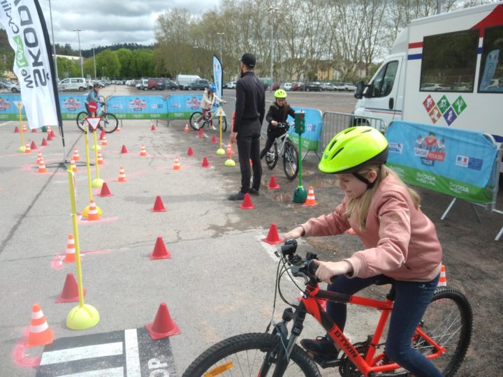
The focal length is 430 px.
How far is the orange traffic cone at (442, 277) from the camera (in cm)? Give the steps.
Edges: (442, 264), (442, 286)
Physical size: about 19.6 cm
Size in the image = 286 - 264 = 22 px
Distance = focal length * physical size / size in the image = 430 * 19.6 / 22 = 383.1 cm
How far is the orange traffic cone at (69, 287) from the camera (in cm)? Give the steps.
Edges: (69, 272), (69, 302)
Physical size: about 28.9 cm
Size in the image = 302 - 272 = 30 px
Distance = focal length * physical size / size in the image = 430 * 28.9 / 30 = 414.2 cm
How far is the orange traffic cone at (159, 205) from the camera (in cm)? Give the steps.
Edges: (159, 195), (159, 212)
Physical size: about 26.9 cm
Size in the image = 212 - 195 = 17 px
Distance = focal length * physical size / size in the image = 430 * 26.9 / 17 = 680.4 cm
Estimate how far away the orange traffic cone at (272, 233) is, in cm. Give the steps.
Edges: (275, 224), (264, 242)
Physical size: about 27.0 cm
Size in the image = sqrt((275 - 264)^2 + (242 - 224)^2) = 21 px
Distance = focal length * physical size / size in the image = 430 * 27.0 / 21 = 552.9 cm
